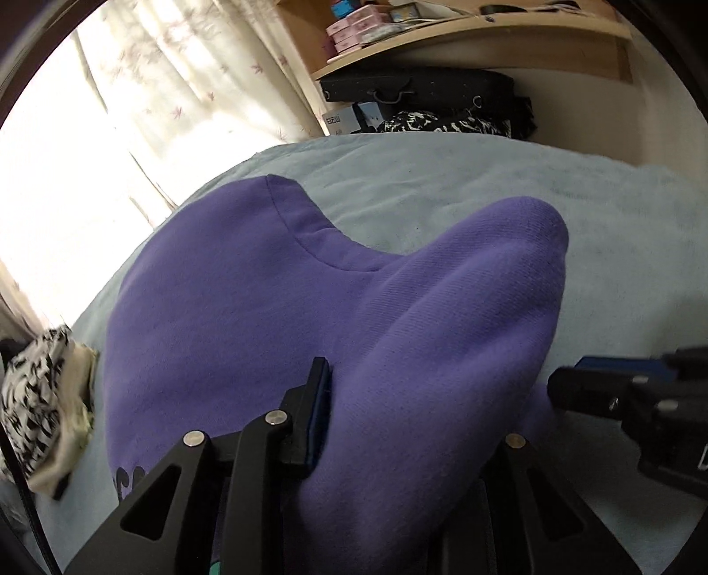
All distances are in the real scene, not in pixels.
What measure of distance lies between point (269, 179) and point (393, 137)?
382 mm

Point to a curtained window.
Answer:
(110,110)

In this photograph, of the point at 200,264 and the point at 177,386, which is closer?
the point at 177,386

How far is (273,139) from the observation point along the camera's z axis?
3.362 ft

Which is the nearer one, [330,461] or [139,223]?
[330,461]

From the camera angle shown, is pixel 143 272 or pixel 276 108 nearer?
pixel 143 272

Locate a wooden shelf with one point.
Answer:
(442,40)

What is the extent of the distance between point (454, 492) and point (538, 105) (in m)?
1.08

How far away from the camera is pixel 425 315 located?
77 millimetres

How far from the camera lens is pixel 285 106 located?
933 mm

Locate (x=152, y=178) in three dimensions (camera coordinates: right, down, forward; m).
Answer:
(-0.832, -0.512, 0.815)

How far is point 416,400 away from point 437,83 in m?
0.90

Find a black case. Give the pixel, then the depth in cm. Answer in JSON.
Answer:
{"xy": [420, 89], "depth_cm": 64.9}

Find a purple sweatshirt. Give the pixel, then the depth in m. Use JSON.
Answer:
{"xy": [247, 319], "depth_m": 0.130}

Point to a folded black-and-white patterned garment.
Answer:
(40, 397)

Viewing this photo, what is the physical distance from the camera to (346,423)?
7.4cm

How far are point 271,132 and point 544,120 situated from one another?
1102mm

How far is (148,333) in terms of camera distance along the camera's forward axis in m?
0.12

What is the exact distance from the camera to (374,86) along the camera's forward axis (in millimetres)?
729

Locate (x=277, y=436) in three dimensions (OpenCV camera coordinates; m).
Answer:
(-0.022, 0.038, 0.069)

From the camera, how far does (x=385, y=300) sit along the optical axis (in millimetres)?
103

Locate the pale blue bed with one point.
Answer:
(487, 190)

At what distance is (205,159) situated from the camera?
92.5 cm
